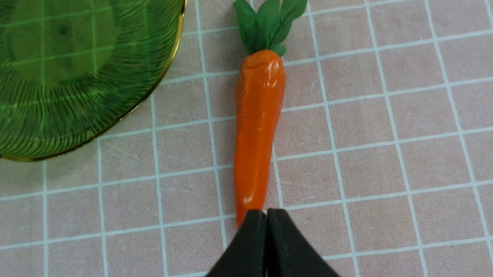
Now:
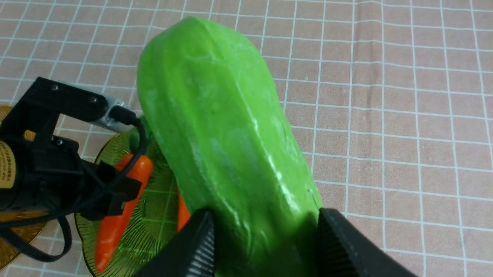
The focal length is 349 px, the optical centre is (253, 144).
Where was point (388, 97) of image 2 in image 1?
out of view
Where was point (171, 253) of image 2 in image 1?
on the gripper
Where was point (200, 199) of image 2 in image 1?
moved
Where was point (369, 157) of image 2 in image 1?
out of view
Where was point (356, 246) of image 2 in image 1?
on the gripper
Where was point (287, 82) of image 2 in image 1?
out of view
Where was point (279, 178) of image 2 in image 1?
moved
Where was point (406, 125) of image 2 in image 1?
out of view
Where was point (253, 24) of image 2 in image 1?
out of view
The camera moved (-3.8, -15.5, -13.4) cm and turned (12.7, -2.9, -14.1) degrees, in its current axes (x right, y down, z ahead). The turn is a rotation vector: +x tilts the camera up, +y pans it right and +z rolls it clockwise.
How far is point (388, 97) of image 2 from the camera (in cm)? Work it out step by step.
Match in image 1: out of view, so can't triangulate
Depth ≈ 51.3 cm
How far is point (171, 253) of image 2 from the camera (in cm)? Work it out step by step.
Match in image 1: it moves with the camera, so can't triangulate
Depth ≈ 8.7 cm
